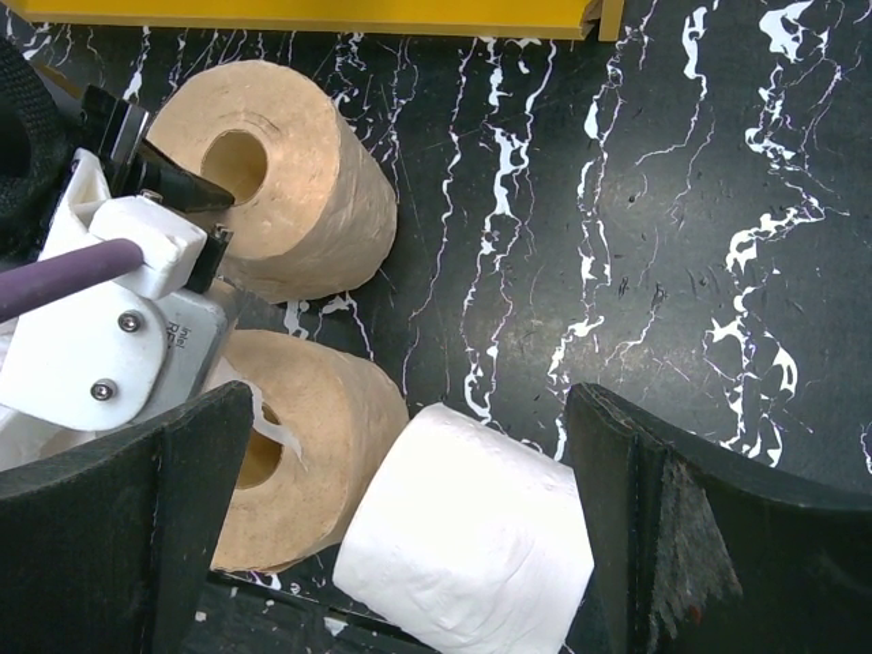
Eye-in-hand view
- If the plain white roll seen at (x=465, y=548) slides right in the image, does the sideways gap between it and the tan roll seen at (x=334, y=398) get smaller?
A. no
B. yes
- A
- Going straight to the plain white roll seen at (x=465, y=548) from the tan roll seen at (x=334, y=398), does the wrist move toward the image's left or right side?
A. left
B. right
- B
